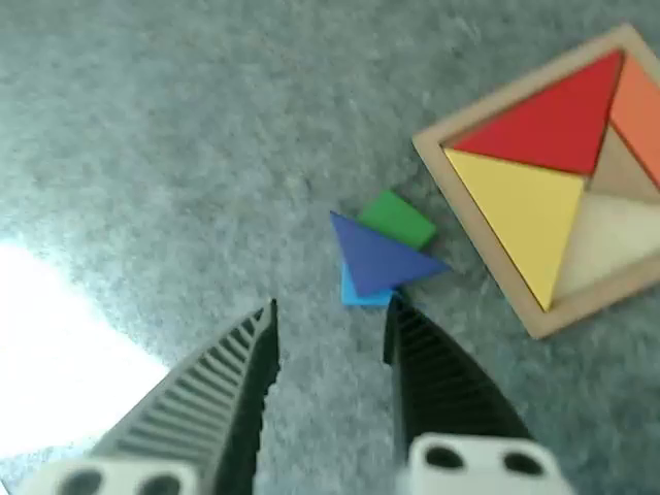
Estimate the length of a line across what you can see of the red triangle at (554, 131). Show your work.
Real span: about 4.3 cm
Endpoints: (534, 94), (577, 172)
Span in the image = sqrt((577 - 534)^2 + (172 - 94)^2) = 89 px
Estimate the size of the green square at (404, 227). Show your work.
Real span: about 3.5 cm
Endpoints: (371, 203), (426, 243)
Span in the image = sqrt((426 - 371)^2 + (243 - 203)^2) = 68 px
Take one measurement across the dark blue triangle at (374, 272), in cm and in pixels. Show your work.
Real span: about 3.1 cm
Endpoints: (364, 295), (390, 239)
Span in the image = sqrt((390 - 364)^2 + (295 - 239)^2) = 62 px
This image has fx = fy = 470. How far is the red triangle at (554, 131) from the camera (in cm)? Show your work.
Depth = focal length * real span / span in the image = 470 * 4.3 / 89 = 22.7 cm
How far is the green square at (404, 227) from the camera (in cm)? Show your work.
Depth = focal length * real span / span in the image = 470 * 3.5 / 68 = 24.2 cm
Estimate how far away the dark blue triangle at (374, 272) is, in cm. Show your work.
Depth = focal length * real span / span in the image = 470 * 3.1 / 62 = 23.5 cm
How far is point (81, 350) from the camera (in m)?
0.279
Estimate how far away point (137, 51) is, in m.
0.301
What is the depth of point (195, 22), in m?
0.293
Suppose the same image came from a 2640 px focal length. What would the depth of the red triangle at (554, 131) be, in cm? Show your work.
Depth = focal length * real span / span in the image = 2640 * 4.3 / 89 = 127.6 cm
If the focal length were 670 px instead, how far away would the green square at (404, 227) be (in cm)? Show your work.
Depth = focal length * real span / span in the image = 670 * 3.5 / 68 = 34.5 cm
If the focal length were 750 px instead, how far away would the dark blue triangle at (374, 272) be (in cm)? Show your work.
Depth = focal length * real span / span in the image = 750 * 3.1 / 62 = 37.5 cm
